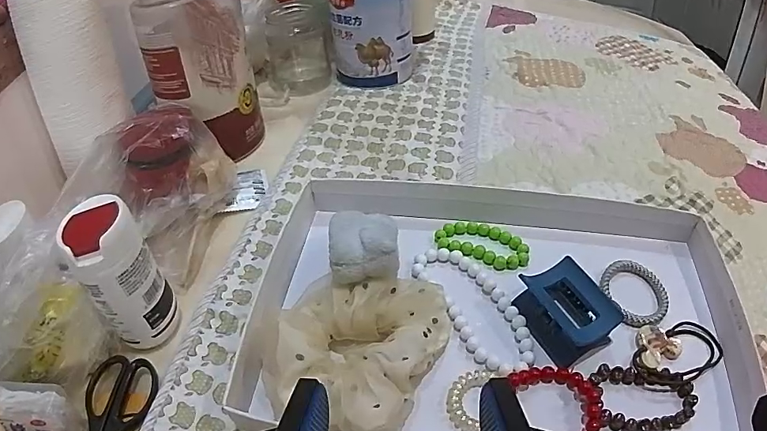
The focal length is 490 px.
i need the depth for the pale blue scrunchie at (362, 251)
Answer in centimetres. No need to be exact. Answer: 30 centimetres
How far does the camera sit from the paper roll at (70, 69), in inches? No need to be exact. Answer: 12 inches
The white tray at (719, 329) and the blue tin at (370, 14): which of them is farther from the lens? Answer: The blue tin
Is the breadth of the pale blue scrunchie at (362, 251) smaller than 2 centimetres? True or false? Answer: False
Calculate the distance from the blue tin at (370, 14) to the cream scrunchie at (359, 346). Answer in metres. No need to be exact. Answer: 0.39 metres
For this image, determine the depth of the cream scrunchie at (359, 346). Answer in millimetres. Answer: 289 millimetres
